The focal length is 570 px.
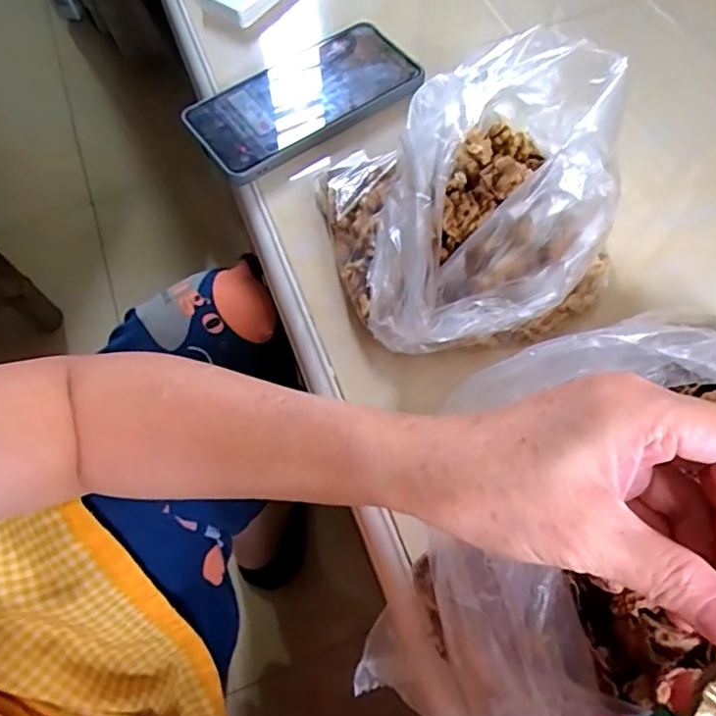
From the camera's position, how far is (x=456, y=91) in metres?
0.302

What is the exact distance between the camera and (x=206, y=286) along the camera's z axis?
0.382 m

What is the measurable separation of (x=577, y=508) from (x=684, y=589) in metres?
0.040

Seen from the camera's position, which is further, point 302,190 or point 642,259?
point 302,190

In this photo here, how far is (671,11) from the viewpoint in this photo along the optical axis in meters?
0.435

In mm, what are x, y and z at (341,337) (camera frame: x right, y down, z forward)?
(-9, -12, 331)

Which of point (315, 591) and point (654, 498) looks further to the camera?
point (315, 591)

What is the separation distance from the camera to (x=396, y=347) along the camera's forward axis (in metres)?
0.301

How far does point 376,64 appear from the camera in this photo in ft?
1.345

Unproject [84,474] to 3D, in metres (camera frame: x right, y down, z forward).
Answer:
(-0.138, 0.058, 0.296)

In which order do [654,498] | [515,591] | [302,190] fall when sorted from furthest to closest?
1. [302,190]
2. [515,591]
3. [654,498]

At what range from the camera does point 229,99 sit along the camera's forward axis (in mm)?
396

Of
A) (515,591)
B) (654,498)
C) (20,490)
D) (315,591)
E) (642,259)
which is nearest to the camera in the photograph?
(654,498)

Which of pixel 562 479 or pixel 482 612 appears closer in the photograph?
pixel 562 479

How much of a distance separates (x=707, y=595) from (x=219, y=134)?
36.3 cm

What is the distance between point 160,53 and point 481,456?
106.8 cm

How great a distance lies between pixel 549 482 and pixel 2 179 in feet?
4.585

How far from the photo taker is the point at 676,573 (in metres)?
0.177

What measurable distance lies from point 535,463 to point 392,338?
0.125 m

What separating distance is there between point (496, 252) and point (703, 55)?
28.7cm

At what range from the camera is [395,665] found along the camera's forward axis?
26.4cm

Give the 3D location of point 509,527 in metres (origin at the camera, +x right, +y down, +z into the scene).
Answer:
(0.049, 0.055, 0.186)

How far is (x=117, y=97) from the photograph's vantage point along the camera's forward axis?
1.113m
